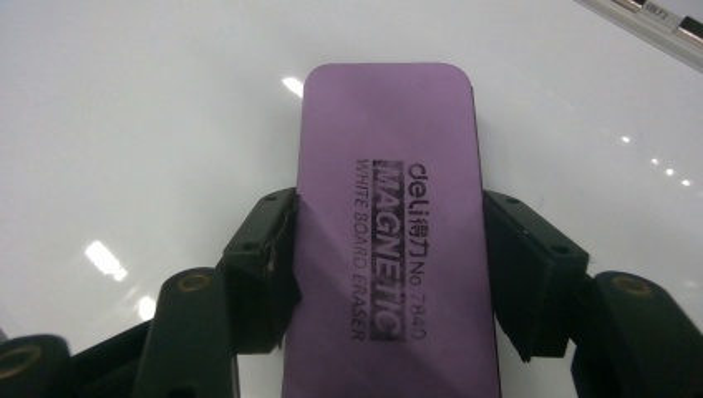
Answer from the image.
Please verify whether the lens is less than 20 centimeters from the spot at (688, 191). Yep.
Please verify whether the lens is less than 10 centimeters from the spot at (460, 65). Nope.
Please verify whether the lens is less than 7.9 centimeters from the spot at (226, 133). Nope.
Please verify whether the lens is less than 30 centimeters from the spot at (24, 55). Yep.
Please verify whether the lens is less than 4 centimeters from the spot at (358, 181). Nope.
